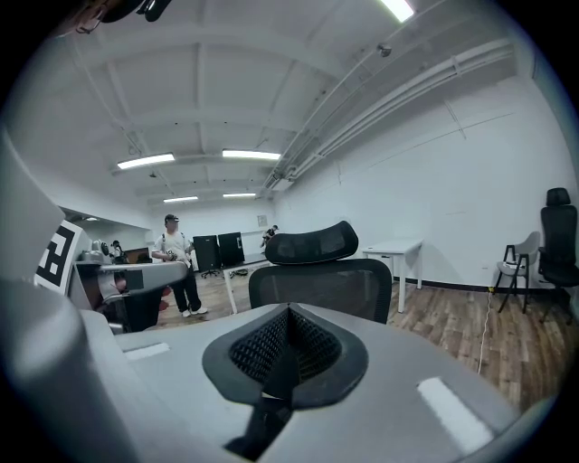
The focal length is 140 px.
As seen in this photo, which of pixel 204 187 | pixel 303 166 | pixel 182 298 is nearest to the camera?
pixel 182 298

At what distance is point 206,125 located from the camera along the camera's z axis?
2262 millimetres

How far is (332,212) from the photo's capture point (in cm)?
333.8

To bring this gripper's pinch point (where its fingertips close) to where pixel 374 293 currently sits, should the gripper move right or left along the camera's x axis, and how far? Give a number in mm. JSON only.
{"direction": "right", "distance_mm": 281}

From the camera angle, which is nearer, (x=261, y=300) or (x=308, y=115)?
(x=261, y=300)

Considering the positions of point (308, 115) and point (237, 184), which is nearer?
point (308, 115)

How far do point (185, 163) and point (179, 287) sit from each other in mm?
3157

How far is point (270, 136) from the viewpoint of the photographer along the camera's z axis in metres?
3.089

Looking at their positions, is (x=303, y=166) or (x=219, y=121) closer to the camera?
(x=219, y=121)

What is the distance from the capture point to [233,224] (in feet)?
18.307

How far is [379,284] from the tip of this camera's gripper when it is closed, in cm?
42.1

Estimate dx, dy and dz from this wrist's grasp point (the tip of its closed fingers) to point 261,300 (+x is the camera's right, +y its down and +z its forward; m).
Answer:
(-0.103, 0.227, 0.413)

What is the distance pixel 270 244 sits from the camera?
1.894 ft

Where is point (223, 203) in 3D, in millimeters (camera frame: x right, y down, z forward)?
(-2775, -1241, 5384)

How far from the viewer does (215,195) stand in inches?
197.66

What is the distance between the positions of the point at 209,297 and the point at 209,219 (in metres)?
3.590

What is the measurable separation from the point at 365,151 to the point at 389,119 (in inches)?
29.79

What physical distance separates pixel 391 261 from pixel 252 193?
5072 millimetres

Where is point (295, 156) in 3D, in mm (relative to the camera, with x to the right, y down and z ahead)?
(187, -2139, 3580)

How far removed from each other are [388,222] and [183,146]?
484.9 cm

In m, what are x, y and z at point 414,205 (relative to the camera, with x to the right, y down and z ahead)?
(1.954, -0.414, 1.660)

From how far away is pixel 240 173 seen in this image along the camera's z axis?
175.42 inches

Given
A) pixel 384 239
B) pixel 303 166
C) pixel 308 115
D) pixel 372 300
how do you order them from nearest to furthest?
1. pixel 372 300
2. pixel 384 239
3. pixel 308 115
4. pixel 303 166

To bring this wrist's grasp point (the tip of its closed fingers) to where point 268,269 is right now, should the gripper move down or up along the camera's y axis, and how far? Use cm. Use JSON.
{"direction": "down", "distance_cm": 10.4}

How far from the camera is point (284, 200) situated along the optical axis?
564.5 centimetres

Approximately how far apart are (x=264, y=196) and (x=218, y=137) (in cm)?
362.2

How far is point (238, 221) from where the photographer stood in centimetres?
568.3
